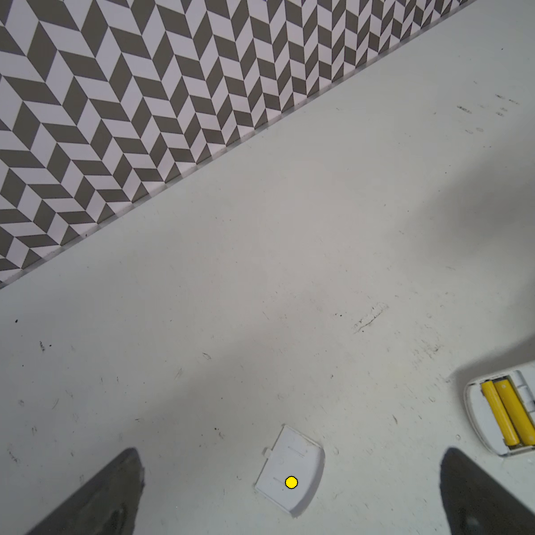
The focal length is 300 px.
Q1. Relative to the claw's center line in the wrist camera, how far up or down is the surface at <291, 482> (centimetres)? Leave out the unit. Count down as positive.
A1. 13.6

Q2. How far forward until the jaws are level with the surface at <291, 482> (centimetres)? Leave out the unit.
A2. 8.4

